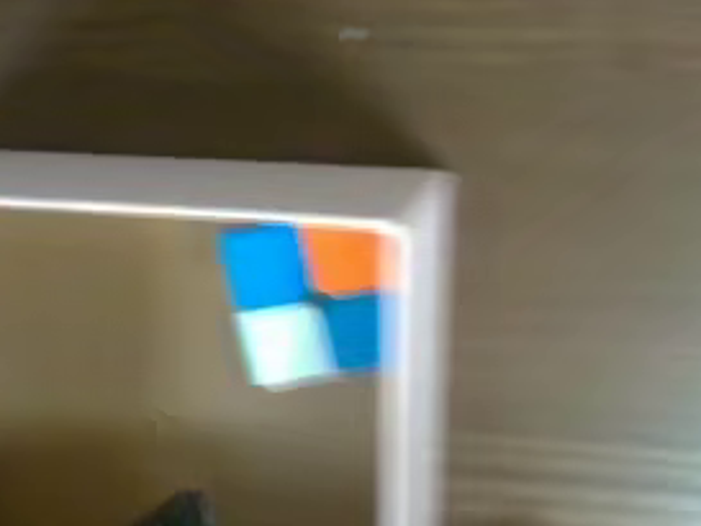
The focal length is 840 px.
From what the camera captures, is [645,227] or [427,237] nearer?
[427,237]

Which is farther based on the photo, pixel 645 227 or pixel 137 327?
pixel 137 327

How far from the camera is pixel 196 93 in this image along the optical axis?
303 millimetres

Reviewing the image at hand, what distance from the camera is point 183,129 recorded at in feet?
1.007

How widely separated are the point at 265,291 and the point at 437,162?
7.7cm

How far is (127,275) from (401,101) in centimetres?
12.0

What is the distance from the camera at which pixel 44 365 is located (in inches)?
13.32

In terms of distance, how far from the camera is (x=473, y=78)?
28.1 centimetres

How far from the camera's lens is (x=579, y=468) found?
1.000 feet

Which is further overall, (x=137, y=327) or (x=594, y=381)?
(x=137, y=327)

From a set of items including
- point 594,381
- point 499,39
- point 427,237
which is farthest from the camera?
point 594,381

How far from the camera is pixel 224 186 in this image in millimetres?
243

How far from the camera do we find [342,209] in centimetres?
21.1

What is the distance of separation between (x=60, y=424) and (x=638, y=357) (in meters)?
0.220

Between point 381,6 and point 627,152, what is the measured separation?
98 mm

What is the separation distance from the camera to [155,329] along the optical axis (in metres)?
0.326

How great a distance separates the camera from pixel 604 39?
0.880ft

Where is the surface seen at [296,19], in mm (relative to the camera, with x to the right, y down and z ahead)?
(-17, -84, 289)

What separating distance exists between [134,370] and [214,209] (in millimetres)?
141

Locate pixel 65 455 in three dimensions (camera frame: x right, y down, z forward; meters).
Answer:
(-0.107, 0.074, 0.346)

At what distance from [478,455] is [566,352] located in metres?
0.052

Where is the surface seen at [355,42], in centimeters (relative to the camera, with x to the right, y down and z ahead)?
(0.3, -7.6, 28.7)

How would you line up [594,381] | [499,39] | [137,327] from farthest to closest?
1. [137,327]
2. [594,381]
3. [499,39]
